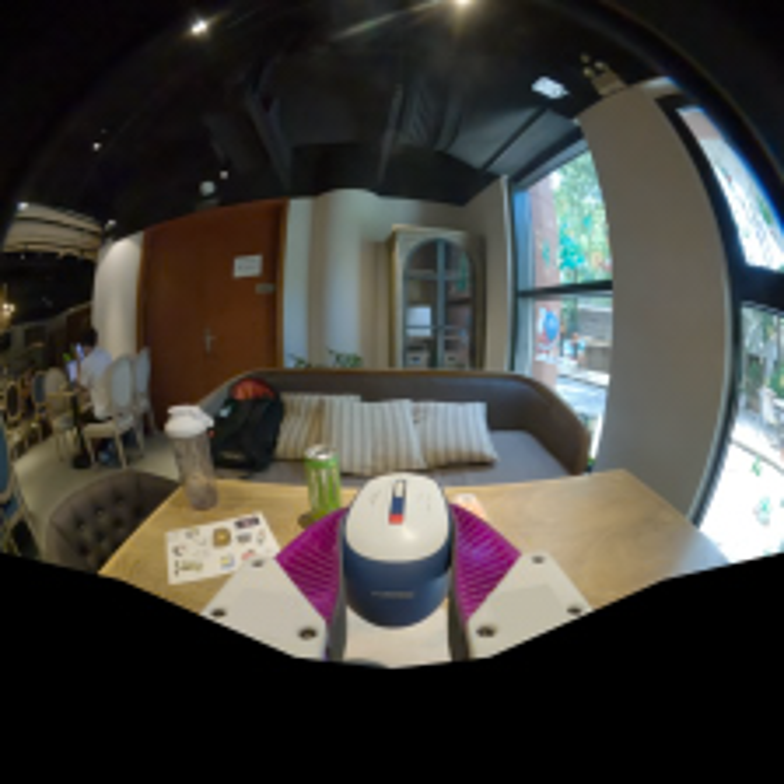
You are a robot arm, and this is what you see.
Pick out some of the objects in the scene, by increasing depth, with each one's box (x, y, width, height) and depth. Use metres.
white sticker sheet: [164, 511, 116, 73], 0.396 m
clear plastic bottle: [164, 406, 53, 105], 0.477 m
green can: [304, 444, 39, 78], 0.477 m
black backpack: [210, 396, 74, 76], 1.230 m
striped pillow: [322, 399, 105, 77], 1.284 m
striped pillow: [413, 402, 84, 67], 1.315 m
gray sofa: [200, 368, 388, 118], 1.418 m
striped pillow: [276, 392, 56, 66], 1.469 m
beige dining chair: [133, 346, 25, 88], 2.257 m
glass door cabinet: [388, 228, 95, 143], 2.607 m
brown wooden door: [140, 203, 147, 221], 2.747 m

